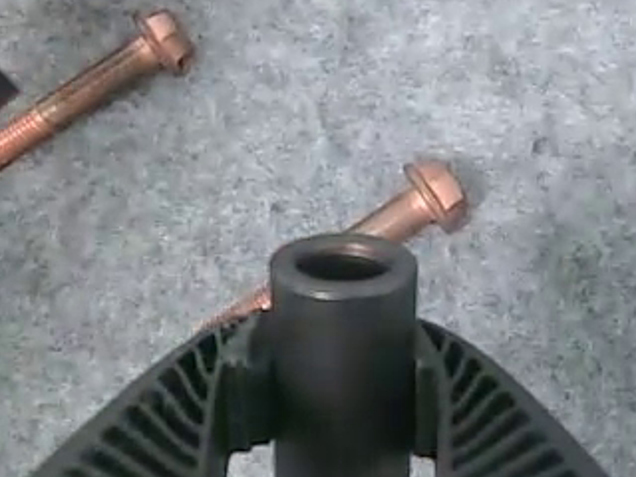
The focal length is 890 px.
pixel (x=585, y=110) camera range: 9.1 inches
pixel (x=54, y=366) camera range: 9.5 inches
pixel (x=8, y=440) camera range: 9.3 inches
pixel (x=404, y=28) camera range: 9.9 inches
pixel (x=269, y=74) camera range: 10.1 inches
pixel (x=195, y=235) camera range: 9.6 inches
